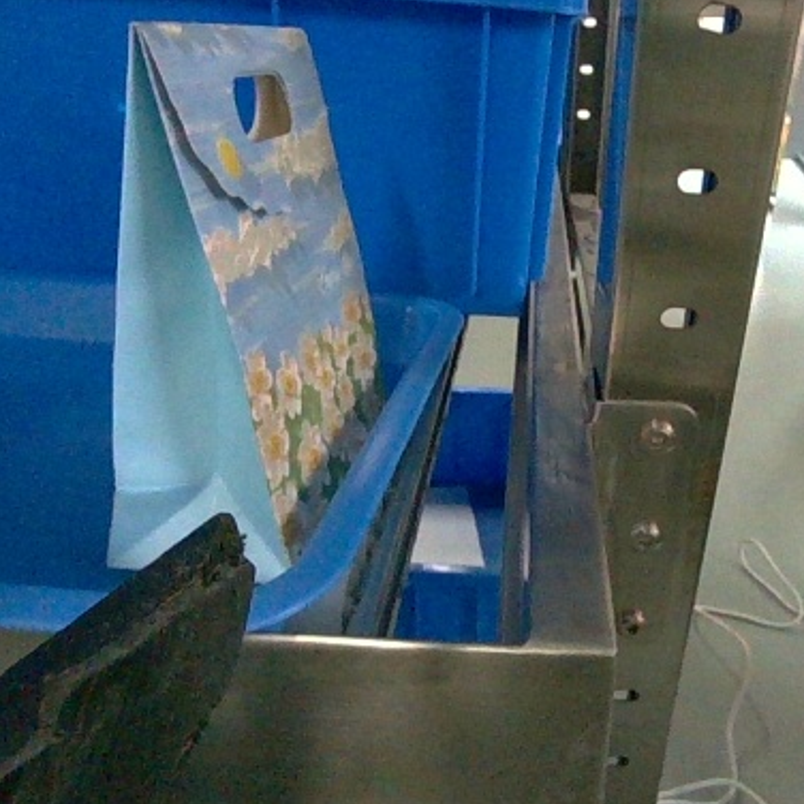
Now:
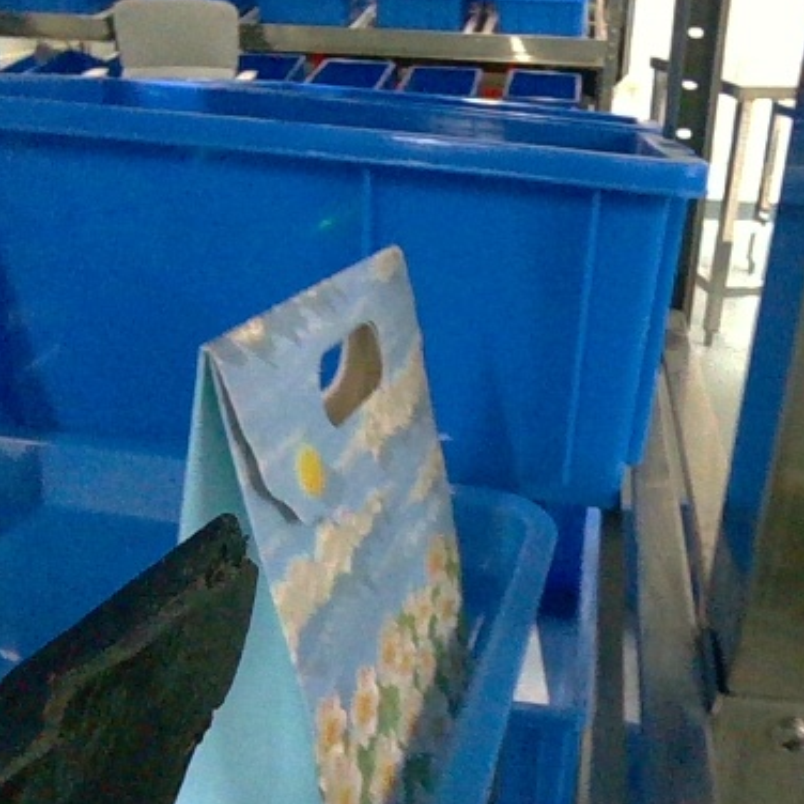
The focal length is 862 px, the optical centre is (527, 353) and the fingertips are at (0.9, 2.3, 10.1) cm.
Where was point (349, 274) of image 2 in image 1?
[258, 30]
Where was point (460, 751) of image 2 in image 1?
[373, 463]
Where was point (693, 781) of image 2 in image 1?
[581, 485]
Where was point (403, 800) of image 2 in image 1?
[328, 482]
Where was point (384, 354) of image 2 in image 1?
[292, 109]
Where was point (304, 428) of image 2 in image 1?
[222, 124]
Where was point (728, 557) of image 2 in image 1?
[600, 290]
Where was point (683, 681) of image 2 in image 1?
[570, 408]
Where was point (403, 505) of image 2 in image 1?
[316, 248]
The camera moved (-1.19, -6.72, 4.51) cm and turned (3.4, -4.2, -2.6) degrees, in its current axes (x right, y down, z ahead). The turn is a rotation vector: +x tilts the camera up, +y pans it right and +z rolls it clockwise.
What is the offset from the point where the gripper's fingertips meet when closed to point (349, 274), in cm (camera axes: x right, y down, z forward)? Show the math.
Same point in image 1: (258, 30)
Lens distortion: small
With the camera's turn undone = (258, 30) rotated by (-3.4, 4.2, 2.6) degrees = (344, 83)
Shift in y = 83 − 274 = -191 px
Pixels from centre = 83 − 353 = -270 px
Depth = (focal length × move down − pixels from centre × move ahead) ÷ shift = (862 × (-6.72) − (-270) × 4.51) ÷ (-191) = (-5792.64 − (-1217.7)) ÷ (-191) = -4574.94 ÷ (-191) = 24.0 cm
Right of the camera = (x − centre x) × depth ÷ focal length = (349 − 527) × 24.0 ÷ 862 = -5.0 cm
Down from the camera = (y − centre y) × depth ÷ focal length = (274 − 353) × 24.0 ÷ 862 = -2.2 cm
Offset = (right, down, depth) − fingertips = (-5.0, -2.2, 24.0) − (0.9, 2.3, 10.1) = (-5.9, -4.5, 13.9) cm
If I closed now, would that point be between the fingertips? no
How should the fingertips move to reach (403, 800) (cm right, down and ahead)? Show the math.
Same point in image 1: (328, 482)
Lens distortion: small
With the camera's turn undone = (328, 482) rotated by (-3.4, 4.2, 2.6) degrees = (385, 525)
Shift in y = 525 − 800 = -275 px
Pixels from centre = 525 − 353 = 172 px
Depth = (focal length × move down − pixels from centre × move ahead) ÷ shift = (862 × (-6.72) − 172 × 4.51) ÷ (-275) = (-5792.64 − 775.72) ÷ (-275) = -6568.36 ÷ (-275) = 23.9 cm
Right of the camera = (x − centre x) × depth ÷ focal length = (403 − 527) × 23.9 ÷ 862 = -3.4 cm
Down from the camera = (y − centre y) × depth ÷ focal length = (800 − 353) × 23.9 ÷ 862 = 12.4 cm
Offset = (right, down, depth) − fingertips = (-3.4, 12.4, 23.9) − (0.9, 2.3, 10.1) = (-4.3, 10.1, 13.8) cm
If I closed now, would that point be between the fingertips? no
